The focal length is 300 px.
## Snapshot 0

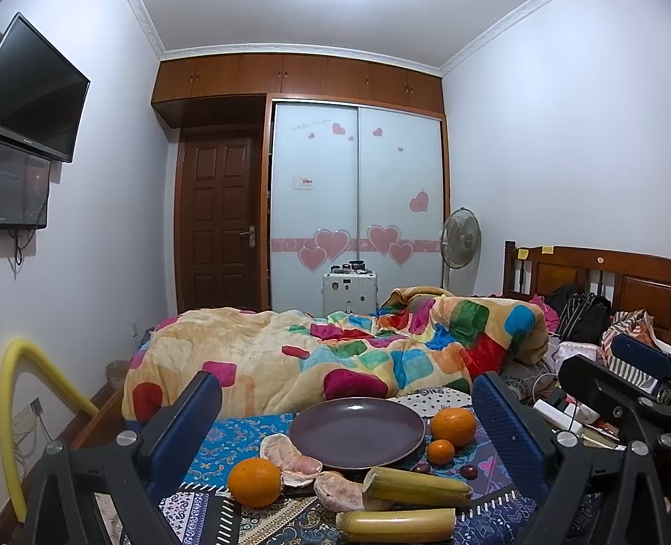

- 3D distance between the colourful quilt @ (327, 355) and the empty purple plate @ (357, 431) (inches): 13.8
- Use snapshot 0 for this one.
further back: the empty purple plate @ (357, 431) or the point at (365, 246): point at (365, 246)
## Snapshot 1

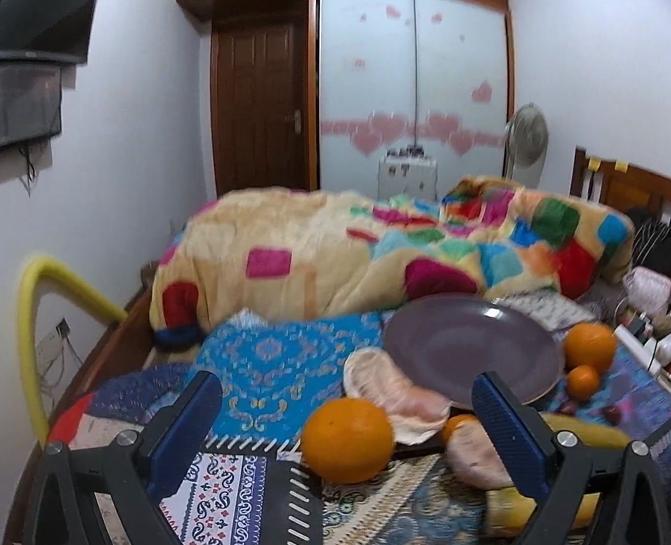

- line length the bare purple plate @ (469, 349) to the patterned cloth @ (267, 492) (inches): 9.5
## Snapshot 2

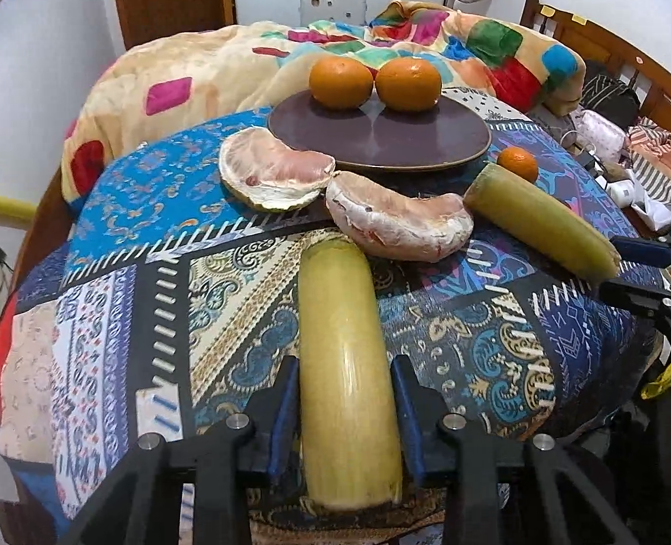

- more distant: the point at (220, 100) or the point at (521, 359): point at (220, 100)
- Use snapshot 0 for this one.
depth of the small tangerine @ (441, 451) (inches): 12.4
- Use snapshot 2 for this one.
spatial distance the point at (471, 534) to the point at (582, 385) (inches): 5.8
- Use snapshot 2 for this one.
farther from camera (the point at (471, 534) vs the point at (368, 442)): point at (368, 442)
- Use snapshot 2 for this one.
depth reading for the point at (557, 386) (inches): 4.7
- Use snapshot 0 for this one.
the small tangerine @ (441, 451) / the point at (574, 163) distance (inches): 63.3
